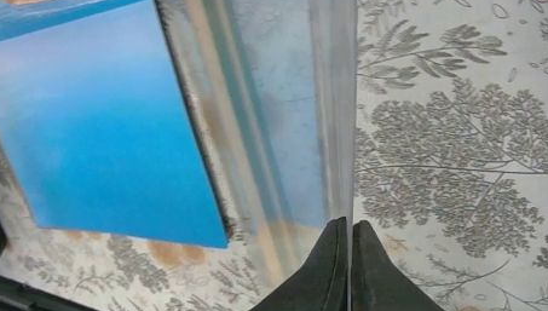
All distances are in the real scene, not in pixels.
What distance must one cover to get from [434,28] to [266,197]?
0.181 metres

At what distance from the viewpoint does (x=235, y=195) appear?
16.11 inches

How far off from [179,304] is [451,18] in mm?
384

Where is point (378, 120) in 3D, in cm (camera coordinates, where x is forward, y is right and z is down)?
(30.6, 6.2, -2.1)

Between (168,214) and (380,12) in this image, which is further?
(168,214)

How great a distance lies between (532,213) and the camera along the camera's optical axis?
0.872 feet

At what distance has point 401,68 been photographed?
0.933 ft

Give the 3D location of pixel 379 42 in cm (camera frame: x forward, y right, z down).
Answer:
(28.7, 5.9, -6.3)

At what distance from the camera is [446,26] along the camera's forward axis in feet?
0.850

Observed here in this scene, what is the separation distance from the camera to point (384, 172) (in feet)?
1.040

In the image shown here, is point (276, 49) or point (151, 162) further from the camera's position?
point (151, 162)

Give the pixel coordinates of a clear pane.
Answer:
(272,50)

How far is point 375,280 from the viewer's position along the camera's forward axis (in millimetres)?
93

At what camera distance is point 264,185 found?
0.386 meters

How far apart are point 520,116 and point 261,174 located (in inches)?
7.46

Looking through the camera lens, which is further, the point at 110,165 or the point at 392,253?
the point at 110,165

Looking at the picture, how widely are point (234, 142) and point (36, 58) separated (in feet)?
0.725

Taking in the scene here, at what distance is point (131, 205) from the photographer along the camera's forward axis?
0.494m
